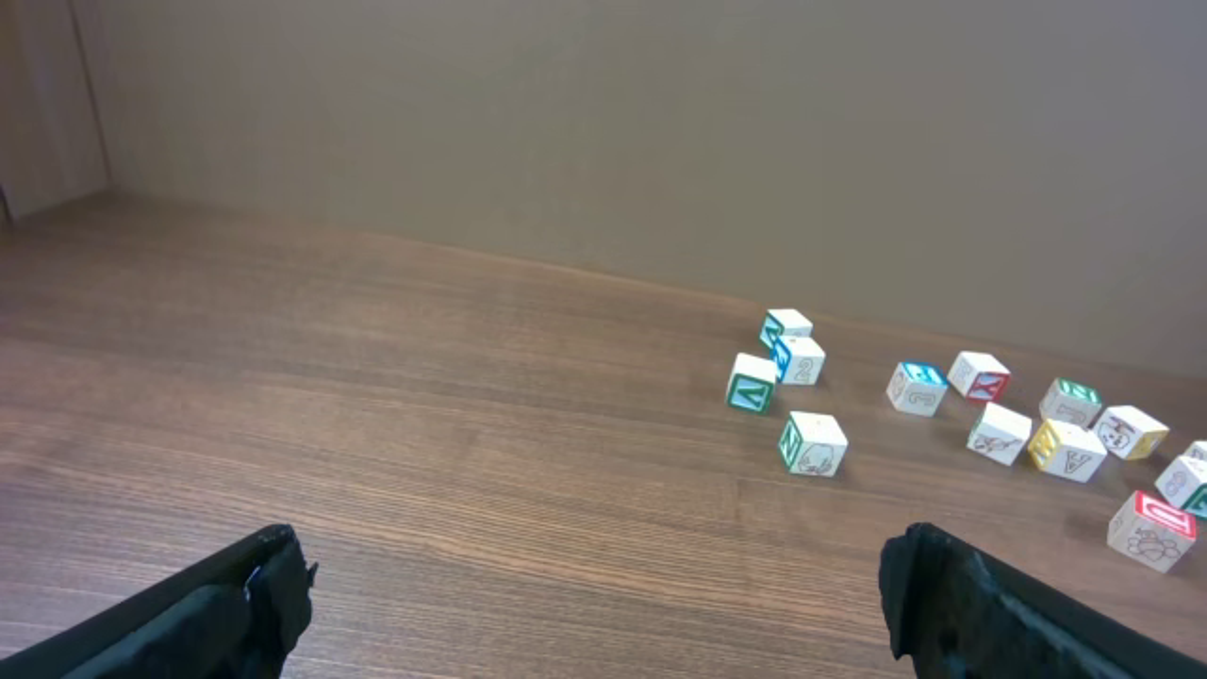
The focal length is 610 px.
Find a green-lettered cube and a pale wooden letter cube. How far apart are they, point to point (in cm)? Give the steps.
Green-lettered cube: pixel (751, 376), depth ≈ 43.6 cm
Pale wooden letter cube: pixel (1000, 434), depth ≈ 43.4 cm
Offset in the image plane ≈ 18.3 cm
Depth offset = 43.6 − 43.4 = 0.2 cm
Distance = √(offset in the image plane² + depth offset²) = √(18.3² + 0.2²) = 18.3 cm
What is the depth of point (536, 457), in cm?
36.6
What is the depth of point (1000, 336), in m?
0.62
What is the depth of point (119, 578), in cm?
25.8
